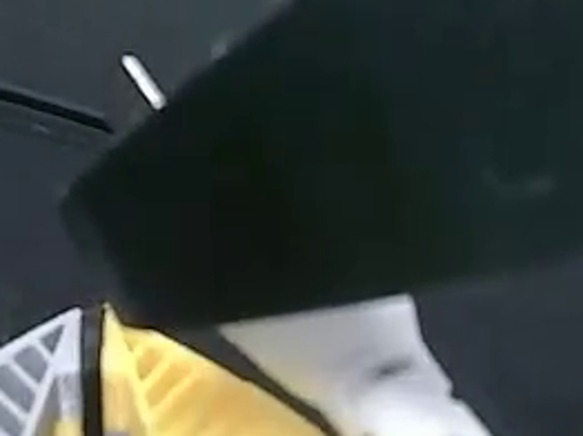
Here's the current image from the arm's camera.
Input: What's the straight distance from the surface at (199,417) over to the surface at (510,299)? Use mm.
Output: 262
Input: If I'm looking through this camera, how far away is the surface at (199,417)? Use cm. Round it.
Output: 11
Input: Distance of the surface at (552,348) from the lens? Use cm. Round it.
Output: 35
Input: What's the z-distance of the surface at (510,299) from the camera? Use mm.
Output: 359
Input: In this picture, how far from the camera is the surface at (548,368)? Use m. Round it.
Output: 0.34
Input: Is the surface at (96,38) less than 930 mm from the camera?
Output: yes
